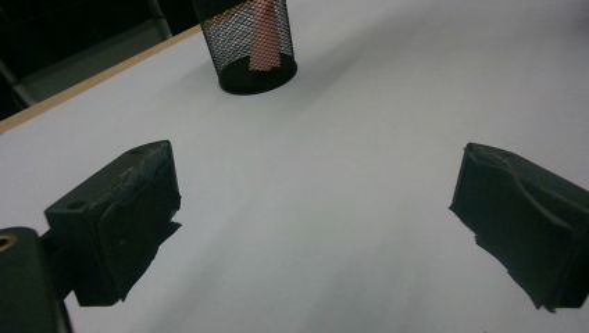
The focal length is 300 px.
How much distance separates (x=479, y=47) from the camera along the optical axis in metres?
0.294

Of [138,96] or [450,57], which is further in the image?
[138,96]

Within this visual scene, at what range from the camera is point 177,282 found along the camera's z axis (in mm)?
154

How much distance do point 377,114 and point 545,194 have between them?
0.182 meters

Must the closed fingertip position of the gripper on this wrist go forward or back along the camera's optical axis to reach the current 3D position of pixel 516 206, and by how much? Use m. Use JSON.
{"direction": "back", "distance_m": 0.045}

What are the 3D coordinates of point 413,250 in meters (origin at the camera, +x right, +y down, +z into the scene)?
(0.058, 0.041, 0.147)

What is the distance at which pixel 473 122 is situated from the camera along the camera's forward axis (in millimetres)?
211

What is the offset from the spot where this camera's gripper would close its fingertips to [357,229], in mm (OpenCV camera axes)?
(24, 32, 50)

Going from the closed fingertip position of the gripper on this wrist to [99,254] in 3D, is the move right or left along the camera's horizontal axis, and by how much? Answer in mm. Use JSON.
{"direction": "left", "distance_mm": 51}

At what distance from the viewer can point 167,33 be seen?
169.7cm

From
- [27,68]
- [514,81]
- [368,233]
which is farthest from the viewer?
[27,68]

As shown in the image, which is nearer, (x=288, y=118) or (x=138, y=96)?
(x=288, y=118)

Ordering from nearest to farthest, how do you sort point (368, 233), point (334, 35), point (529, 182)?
1. point (529, 182)
2. point (368, 233)
3. point (334, 35)

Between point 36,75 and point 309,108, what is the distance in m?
1.630

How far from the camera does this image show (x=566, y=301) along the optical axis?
60 mm

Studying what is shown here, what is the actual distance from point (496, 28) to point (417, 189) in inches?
10.38

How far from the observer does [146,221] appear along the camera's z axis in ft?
0.254

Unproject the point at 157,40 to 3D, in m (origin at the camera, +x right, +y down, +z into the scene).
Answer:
(-0.788, -0.725, 1.725)

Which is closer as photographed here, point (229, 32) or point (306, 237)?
point (306, 237)

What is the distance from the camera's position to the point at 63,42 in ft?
4.647

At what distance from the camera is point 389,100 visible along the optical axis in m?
0.248

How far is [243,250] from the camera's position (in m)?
0.163

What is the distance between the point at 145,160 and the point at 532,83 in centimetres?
28.3

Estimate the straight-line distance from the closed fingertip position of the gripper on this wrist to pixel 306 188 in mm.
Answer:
79

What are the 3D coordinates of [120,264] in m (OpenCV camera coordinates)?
(-0.040, 0.022, 0.069)

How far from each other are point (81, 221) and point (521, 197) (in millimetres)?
93

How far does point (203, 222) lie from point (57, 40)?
172.6 centimetres
